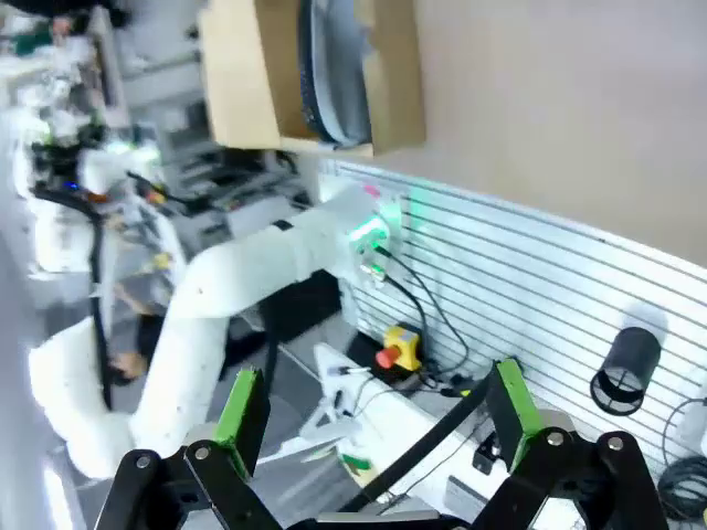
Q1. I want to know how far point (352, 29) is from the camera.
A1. 35.1 centimeters

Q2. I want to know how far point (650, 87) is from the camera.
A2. 23.6 centimeters

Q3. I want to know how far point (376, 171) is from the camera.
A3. 73.0 centimeters

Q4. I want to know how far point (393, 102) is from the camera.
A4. 39.2 centimeters

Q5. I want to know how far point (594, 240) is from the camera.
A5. 47.0 centimeters

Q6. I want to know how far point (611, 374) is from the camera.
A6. 44.4 centimeters

